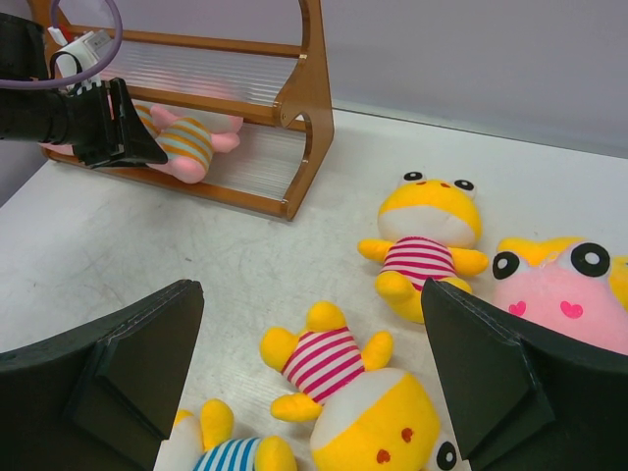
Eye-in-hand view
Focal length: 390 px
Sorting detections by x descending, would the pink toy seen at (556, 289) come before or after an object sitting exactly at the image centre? before
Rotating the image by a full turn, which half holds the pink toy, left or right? right
